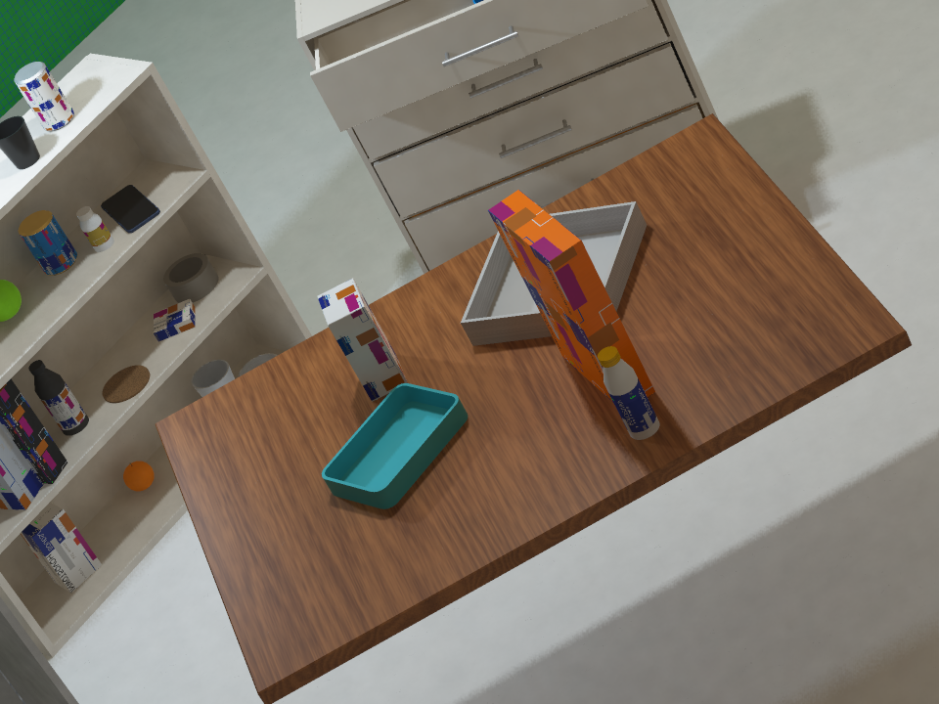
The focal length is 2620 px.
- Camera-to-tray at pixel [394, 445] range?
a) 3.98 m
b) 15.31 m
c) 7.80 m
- a
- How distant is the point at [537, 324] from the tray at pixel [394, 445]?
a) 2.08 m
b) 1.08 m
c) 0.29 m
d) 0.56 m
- c
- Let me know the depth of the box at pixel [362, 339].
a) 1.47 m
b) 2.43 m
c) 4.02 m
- c
